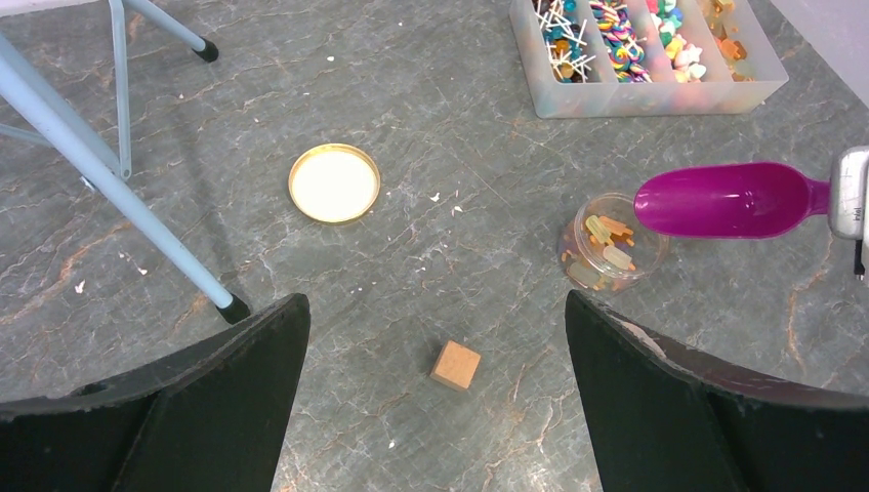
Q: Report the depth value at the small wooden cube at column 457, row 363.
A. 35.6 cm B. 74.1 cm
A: A
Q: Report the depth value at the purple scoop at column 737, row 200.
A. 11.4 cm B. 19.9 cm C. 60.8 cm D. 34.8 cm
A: D
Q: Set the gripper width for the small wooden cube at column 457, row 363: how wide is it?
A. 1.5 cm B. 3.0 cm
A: B
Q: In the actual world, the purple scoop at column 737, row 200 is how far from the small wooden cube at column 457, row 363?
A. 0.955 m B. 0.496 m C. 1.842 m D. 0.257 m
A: D
